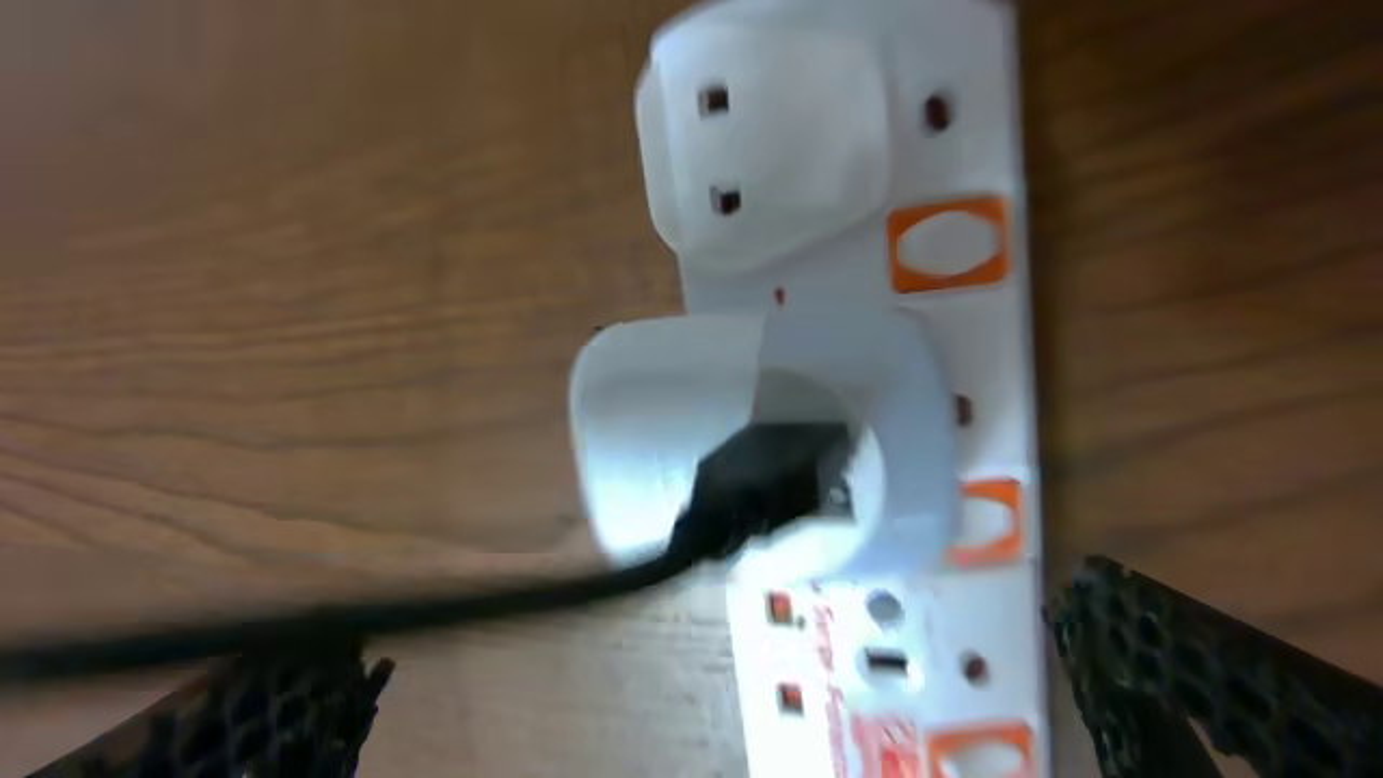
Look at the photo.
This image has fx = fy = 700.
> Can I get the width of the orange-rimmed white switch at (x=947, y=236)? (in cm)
2.1 cm
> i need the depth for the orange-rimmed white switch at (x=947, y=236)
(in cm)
12.8 cm
